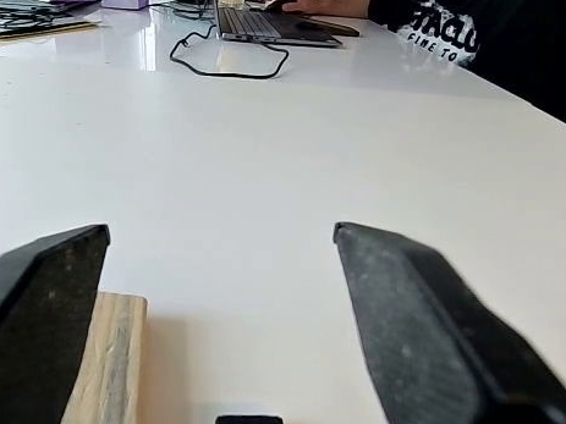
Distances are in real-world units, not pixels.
Based on this photo, what's the distance between point (147, 375) and point (147, 242)? Tell me briefly.
Straight-line distance, point (147, 375) to point (147, 242): 8.4 cm.
what depth is point (494, 5) at
Answer in a sentence.
From the viewpoint of this photo, point (494, 5) is 79.8 cm away.
Report the depth value at point (478, 11). Answer in a sentence.
The camera sees point (478, 11) at a depth of 81.4 cm.
Camera-to-point (147, 242) range? Answer in a sentence.
The z-distance from the camera to point (147, 242) is 20.8 cm.
How far off is point (194, 177) from whoever took this picture? Answer in a sentence.
Seen from the camera, point (194, 177) lies at a depth of 27.4 cm.
From where the camera is, is point (147, 375) the more distant one compared to point (157, 103)? (Y/N)
N.
How far off is point (194, 177) from point (287, 413)? Answer in a sentence.
Point (287, 413) and point (194, 177) sit about 17.9 cm from each other.
What is the depth value of point (287, 413)? Answer in a sentence.
The camera sees point (287, 413) at a depth of 14.4 cm.
